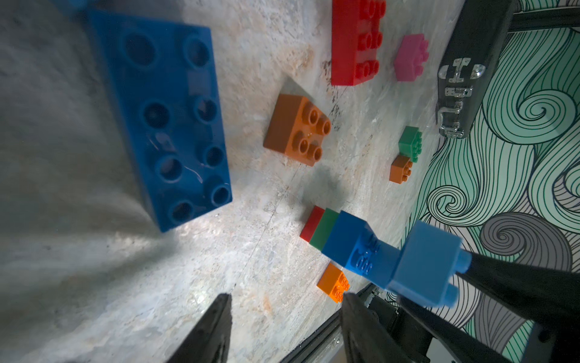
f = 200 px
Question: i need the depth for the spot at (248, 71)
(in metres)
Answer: The camera is 0.104 meters from the spot at (248, 71).

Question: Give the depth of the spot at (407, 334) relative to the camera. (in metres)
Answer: Maybe 0.399 meters.

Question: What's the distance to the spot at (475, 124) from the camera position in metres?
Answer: Around 0.639 meters.

